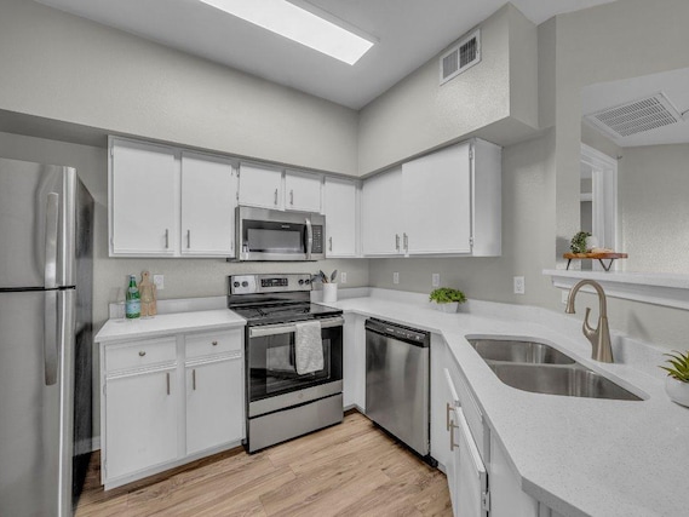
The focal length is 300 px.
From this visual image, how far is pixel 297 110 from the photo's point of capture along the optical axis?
269cm

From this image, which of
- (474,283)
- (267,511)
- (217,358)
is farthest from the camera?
(474,283)

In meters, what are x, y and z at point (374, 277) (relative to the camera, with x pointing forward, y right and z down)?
(3.49, 0.35, 0.22)

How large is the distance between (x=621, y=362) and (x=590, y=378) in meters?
0.16

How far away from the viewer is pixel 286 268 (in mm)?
2975

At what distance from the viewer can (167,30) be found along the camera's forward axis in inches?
78.2

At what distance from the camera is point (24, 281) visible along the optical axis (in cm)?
133

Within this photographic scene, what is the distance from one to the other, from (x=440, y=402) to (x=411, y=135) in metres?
1.97

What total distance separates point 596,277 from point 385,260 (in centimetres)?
204

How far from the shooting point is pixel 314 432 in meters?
2.39

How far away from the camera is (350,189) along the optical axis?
3.15 metres

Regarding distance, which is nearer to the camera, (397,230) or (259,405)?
(259,405)

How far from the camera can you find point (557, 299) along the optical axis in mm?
1892

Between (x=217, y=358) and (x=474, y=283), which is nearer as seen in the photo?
(x=217, y=358)

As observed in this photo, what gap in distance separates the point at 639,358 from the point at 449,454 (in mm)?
999

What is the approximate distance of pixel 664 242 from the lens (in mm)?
2104

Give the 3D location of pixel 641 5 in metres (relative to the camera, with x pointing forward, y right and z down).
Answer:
(1.64, 1.58, -1.35)

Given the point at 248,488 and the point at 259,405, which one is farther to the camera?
the point at 259,405

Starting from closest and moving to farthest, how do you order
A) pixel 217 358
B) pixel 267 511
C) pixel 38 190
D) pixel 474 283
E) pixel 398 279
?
pixel 38 190, pixel 267 511, pixel 217 358, pixel 474 283, pixel 398 279

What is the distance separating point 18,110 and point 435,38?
256 centimetres

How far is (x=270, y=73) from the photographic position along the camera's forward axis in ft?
8.03

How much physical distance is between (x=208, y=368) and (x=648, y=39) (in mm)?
3196

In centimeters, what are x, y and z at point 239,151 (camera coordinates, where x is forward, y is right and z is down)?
(239, -83, -84)
